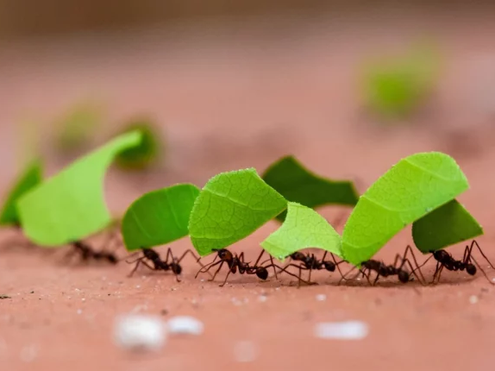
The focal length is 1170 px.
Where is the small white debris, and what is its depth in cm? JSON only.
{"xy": [342, 330], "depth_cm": 9.8}
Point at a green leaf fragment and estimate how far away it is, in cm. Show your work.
Position in the image: (72, 198)
Opposite edges: (31, 240), (136, 133)
Size in pixels = √((136 - 31)² + (240 - 133)²) = 150 px
Real size ≈ 1.8 cm
Depth = focal length · real size / size in pixels = 1170 · 1.8 / 150 = 14.0 cm
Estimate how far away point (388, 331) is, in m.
0.098
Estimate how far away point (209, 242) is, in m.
0.120
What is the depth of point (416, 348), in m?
0.095
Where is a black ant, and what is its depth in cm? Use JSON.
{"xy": [237, 265], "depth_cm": 12.3}
